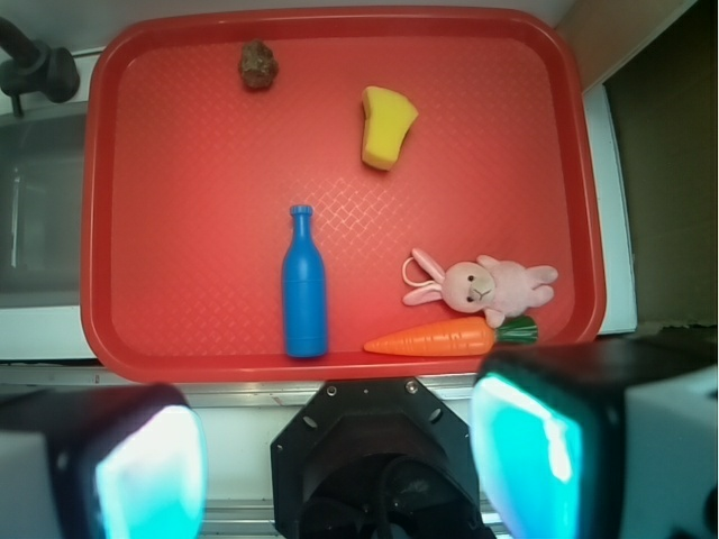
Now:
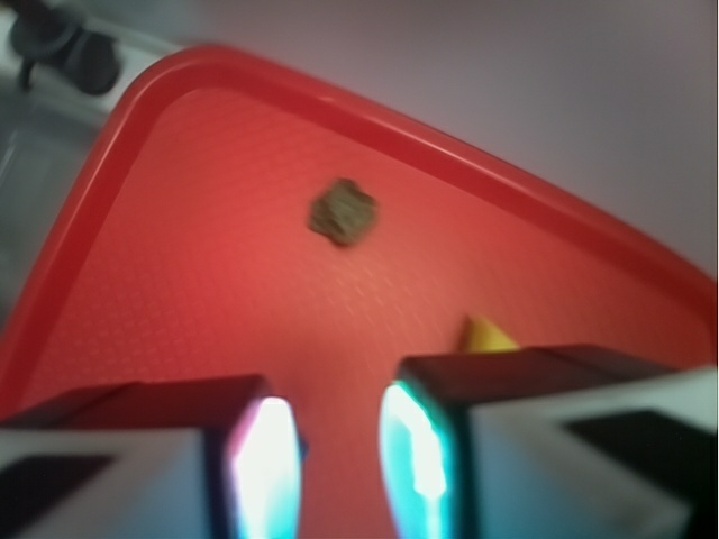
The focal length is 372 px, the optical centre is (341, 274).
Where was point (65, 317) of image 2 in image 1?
[114, 229]
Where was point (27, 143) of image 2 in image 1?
[36, 148]
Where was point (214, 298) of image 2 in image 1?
[205, 172]
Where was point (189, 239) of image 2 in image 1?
[173, 145]
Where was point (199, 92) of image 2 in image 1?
[139, 58]
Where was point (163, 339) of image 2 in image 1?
[184, 211]
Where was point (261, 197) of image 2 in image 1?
[207, 100]
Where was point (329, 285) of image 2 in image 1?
[274, 132]
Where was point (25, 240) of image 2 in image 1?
[63, 206]
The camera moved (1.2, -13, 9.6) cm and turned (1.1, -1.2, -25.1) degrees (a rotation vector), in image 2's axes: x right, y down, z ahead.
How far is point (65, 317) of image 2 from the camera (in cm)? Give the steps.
Same point in image 1: (114, 229)
Lens distortion: too large to triangulate
Depth ≈ 20.5 cm
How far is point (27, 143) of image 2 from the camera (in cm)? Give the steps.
Same point in image 1: (36, 148)
Lens distortion: too large to triangulate
Depth ≈ 23.3 cm
